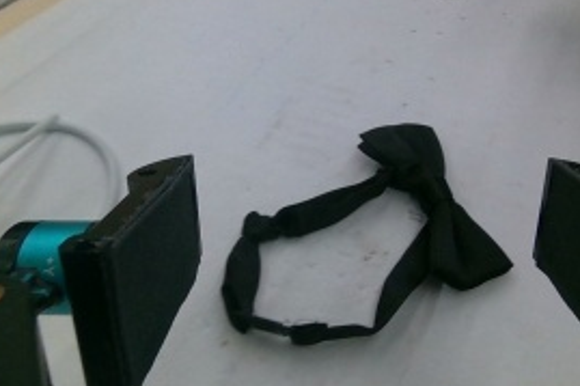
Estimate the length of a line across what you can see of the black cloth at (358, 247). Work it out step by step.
Actual size ≈ 11.4 cm
Opposite edges: (232, 323), (449, 194)
Apparent size = √((449 - 232)² + (323 - 194)²) = 252 px
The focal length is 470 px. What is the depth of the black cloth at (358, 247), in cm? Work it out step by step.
Depth = focal length · actual size / apparent size = 470 · 11.4 / 252 = 21.3 cm
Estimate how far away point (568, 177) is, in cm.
9.3
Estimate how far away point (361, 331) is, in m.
0.19
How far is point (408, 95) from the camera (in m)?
0.30
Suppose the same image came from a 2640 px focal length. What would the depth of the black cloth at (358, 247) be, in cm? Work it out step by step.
Depth = focal length · actual size / apparent size = 2640 · 11.4 / 252 = 119.4 cm
